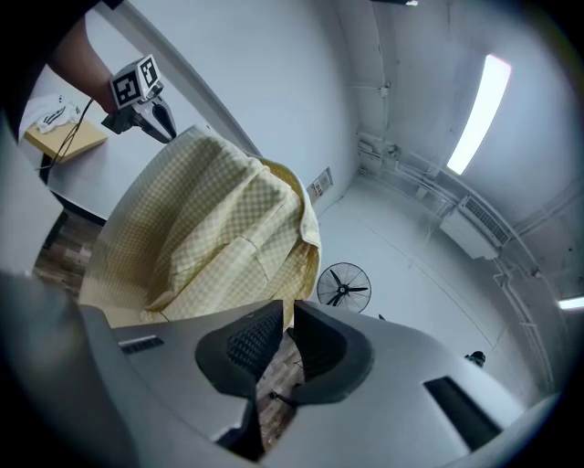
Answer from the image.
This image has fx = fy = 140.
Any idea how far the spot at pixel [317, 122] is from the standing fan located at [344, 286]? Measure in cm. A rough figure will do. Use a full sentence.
The spot at pixel [317, 122] and the standing fan located at [344, 286] sit about 225 centimeters from each other.
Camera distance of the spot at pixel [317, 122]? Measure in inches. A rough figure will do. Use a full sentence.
The spot at pixel [317, 122] has a depth from the camera of 54 inches.
